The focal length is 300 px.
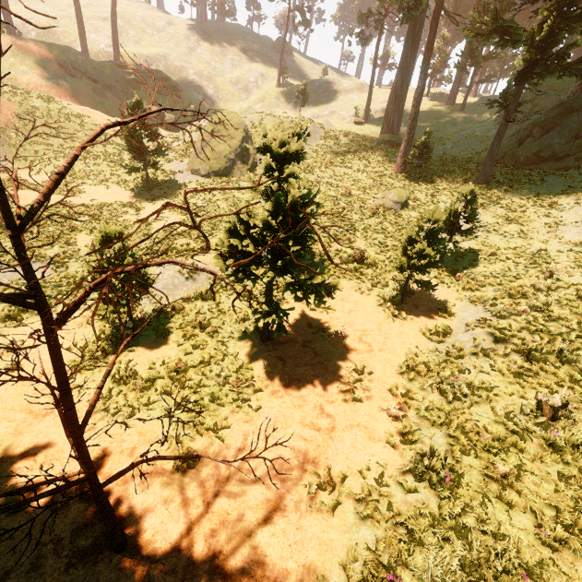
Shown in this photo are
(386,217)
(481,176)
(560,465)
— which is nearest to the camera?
(560,465)

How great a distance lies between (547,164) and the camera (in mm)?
21403

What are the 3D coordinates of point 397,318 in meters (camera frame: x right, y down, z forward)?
(3.84, 0.99, 10.61)

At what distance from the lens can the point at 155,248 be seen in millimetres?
13780

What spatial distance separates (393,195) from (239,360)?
581 inches

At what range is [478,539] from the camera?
462 centimetres

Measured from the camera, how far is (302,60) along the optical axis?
242ft

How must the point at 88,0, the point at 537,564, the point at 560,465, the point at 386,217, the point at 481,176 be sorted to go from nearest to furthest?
the point at 537,564 → the point at 560,465 → the point at 386,217 → the point at 481,176 → the point at 88,0

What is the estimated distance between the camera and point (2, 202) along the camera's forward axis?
2329 mm

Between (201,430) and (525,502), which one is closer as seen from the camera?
(525,502)

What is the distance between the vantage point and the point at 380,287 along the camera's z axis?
12.2m

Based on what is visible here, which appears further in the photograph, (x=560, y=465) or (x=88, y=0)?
(x=88, y=0)

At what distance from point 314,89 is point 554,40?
144 feet

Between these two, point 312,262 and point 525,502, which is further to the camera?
point 312,262

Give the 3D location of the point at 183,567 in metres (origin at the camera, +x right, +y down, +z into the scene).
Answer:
(-1.69, 4.34, 4.65)

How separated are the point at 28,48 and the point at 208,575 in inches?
2016

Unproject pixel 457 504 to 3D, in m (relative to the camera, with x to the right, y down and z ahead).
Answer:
(2.79, 3.59, 4.99)

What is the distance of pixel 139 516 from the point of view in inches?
206

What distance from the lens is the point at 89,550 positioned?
4.81 m

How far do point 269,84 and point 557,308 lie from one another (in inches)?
2398

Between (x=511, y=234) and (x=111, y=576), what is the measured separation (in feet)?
62.5

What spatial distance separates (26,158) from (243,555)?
3170 cm

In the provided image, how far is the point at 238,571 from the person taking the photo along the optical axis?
4.61 metres
